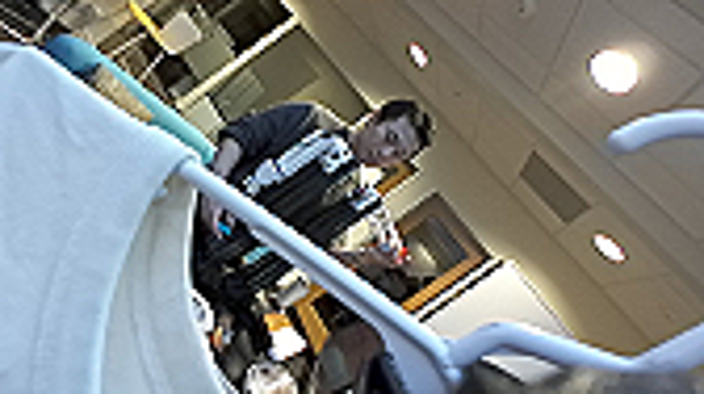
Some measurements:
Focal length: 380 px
how far past the point at (115, 90) is the point at (190, 31), depth-wise
(in cm) Roughly is fine. Tell me briefly.
By about 162 centimetres.
What's the depth of the point at (64, 52) in this frame in cm? Roughly is fine. Answer in a sentence.
Its depth is about 144 centimetres.
Work out how far the point at (64, 52) is from the point at (190, 31). (in cm) Roughly is fine. Tell me briefly.
199 centimetres or so.
